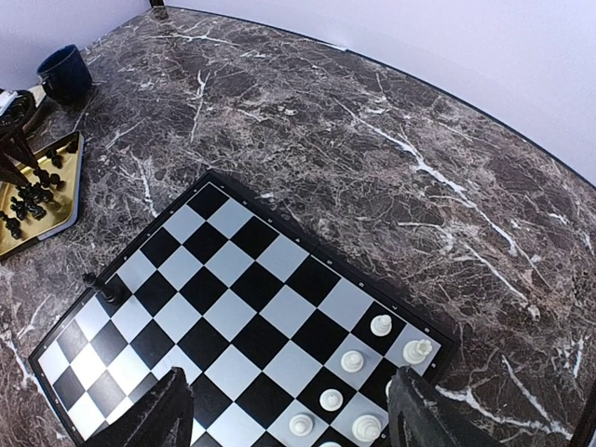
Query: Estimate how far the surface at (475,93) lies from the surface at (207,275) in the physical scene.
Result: ~418 mm
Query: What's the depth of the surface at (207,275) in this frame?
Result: Looks like 258 mm.
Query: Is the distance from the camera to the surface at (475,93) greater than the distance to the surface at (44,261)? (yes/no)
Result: yes
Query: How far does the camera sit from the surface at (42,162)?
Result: 390 mm.
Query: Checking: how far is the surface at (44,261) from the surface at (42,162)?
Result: Best guess: 193 mm.
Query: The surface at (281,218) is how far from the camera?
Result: 282 mm from the camera.
